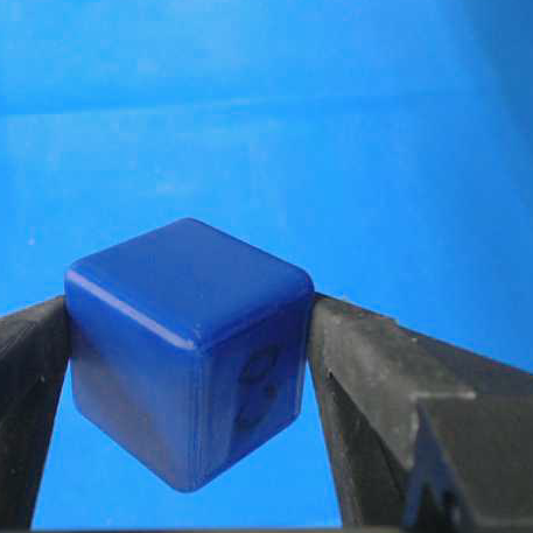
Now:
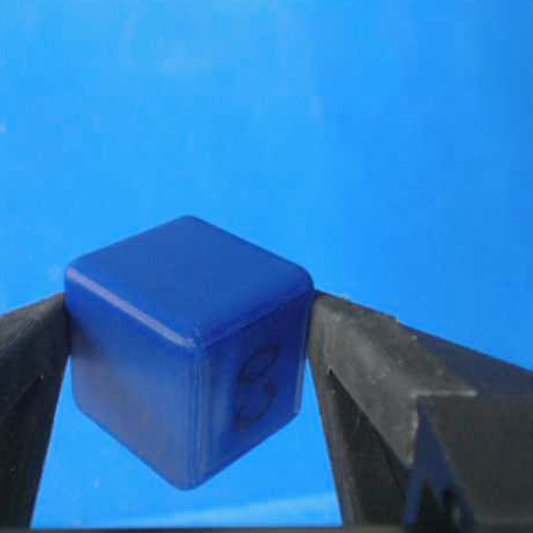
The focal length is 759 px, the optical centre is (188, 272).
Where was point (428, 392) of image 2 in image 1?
on the gripper
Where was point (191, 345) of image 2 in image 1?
moved
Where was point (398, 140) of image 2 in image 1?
[332, 221]
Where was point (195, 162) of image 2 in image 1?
hidden
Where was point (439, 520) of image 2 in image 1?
on the gripper
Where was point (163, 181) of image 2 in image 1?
hidden
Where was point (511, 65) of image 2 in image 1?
[420, 160]
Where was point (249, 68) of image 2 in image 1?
[209, 171]
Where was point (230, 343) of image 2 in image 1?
moved
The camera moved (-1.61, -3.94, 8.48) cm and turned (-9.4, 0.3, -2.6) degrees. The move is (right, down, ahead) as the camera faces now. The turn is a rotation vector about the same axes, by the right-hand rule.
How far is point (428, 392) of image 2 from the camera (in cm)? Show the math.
Match in image 1: it moves with the camera, so can't triangulate
Estimated depth ≈ 9.1 cm
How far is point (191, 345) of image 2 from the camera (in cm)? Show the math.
Match in image 1: it moved, so can't triangulate
Estimated depth ≈ 13.0 cm
